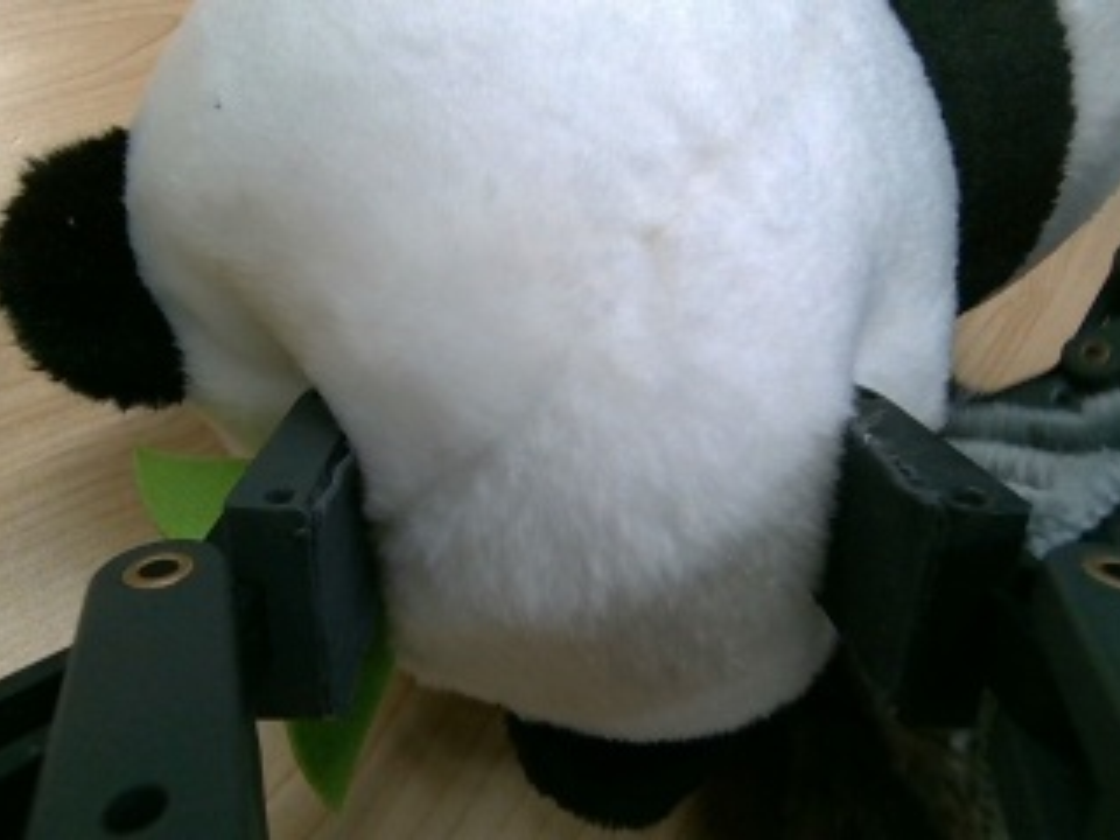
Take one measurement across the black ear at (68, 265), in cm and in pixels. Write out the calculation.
True span ≈ 3.2 cm
Edges: (41, 159), (102, 396)
Span in the image = √((102 - 41)² + (396 - 159)²) = 245 px
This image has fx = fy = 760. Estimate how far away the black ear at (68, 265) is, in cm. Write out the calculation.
Distance = focal length · true span / span in the image = 760 · 3.2 / 245 = 9.9 cm
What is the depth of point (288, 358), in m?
0.09
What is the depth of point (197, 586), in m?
0.07
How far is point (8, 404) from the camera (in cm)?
14.0
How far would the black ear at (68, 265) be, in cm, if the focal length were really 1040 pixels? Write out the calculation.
Distance = focal length · true span / span in the image = 1040 · 3.2 / 245 = 13.6 cm
